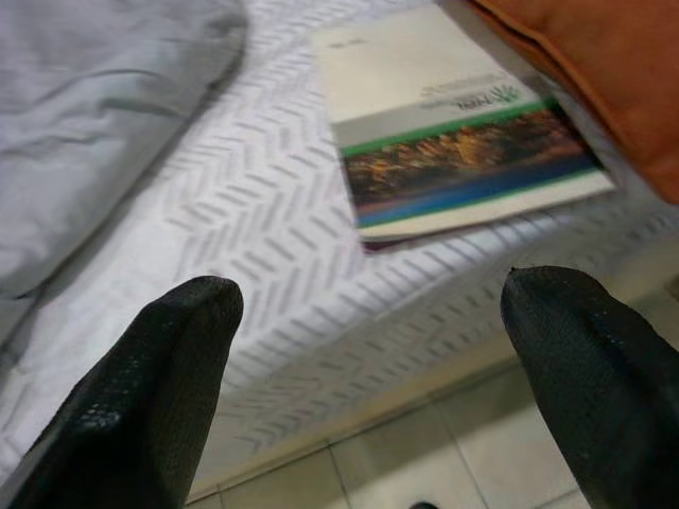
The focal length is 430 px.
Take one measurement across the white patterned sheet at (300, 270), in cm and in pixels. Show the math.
Actual size ≈ 35.1 cm
Endpoints: (213, 101), (366, 397)
Apparent size = √((366 - 213)² + (397 - 101)²) = 333 px
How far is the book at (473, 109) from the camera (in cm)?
38.1
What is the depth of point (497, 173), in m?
0.347
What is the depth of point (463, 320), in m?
0.402
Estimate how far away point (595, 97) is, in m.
0.304
